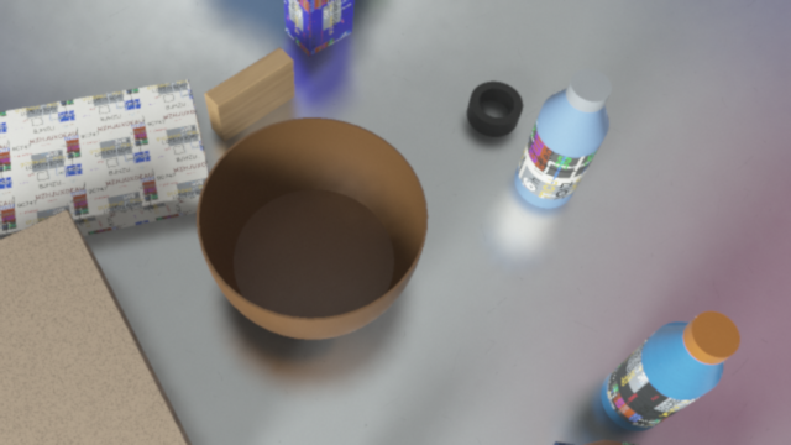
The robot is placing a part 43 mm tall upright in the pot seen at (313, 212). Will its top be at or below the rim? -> yes
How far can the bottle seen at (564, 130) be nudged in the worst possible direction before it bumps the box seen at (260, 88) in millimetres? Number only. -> 208
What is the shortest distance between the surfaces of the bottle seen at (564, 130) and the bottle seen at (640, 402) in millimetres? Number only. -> 147
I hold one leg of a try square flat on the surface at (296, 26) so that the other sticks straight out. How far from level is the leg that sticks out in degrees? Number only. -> 0
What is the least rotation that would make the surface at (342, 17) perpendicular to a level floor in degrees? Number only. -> 0
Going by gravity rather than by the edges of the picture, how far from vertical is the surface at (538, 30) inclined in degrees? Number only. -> 90
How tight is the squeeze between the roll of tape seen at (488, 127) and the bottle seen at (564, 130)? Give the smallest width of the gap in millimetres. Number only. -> 29
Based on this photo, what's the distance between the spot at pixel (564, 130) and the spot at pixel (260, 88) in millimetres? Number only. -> 254
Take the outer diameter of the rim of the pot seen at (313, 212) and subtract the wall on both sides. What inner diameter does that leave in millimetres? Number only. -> 161
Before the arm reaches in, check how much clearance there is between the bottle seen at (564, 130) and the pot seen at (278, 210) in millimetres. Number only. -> 105
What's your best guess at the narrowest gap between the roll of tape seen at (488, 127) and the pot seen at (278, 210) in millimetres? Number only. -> 116
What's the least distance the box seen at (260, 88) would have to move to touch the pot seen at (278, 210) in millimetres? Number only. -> 56
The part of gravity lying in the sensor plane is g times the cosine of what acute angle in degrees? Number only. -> 62
